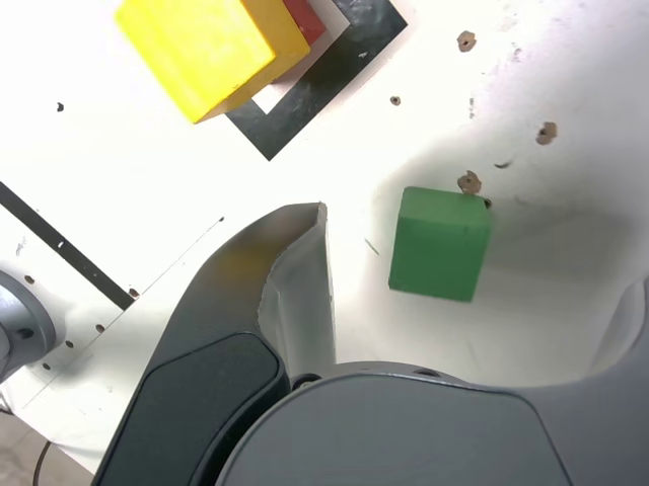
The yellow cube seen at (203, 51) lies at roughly 12.1 centimetres from the camera.
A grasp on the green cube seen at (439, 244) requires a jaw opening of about 3.9 centimetres.
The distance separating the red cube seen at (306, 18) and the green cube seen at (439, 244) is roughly 12.1 centimetres.
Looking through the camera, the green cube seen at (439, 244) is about 17.7 centimetres away.
